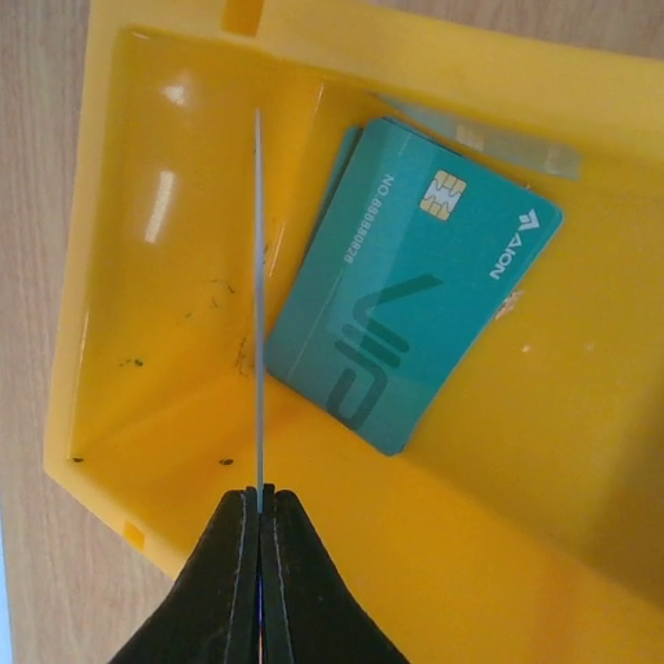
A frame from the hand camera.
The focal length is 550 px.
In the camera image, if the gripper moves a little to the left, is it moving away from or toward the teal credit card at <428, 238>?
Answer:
away from
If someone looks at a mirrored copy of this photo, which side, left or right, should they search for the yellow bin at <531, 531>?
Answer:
left
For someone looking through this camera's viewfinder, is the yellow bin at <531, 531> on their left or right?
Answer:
right
